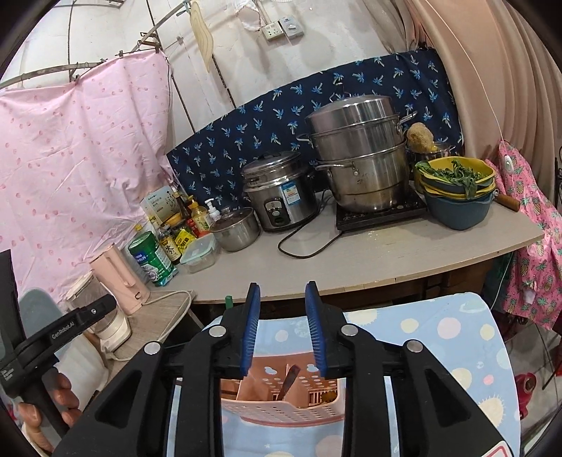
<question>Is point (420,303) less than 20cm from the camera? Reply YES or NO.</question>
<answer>NO.</answer>
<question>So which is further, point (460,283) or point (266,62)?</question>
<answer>point (266,62)</answer>
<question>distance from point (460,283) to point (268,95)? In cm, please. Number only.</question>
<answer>99.9</answer>
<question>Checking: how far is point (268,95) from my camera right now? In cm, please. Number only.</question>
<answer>79.4</answer>
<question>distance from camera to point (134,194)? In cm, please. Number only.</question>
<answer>89.4</answer>
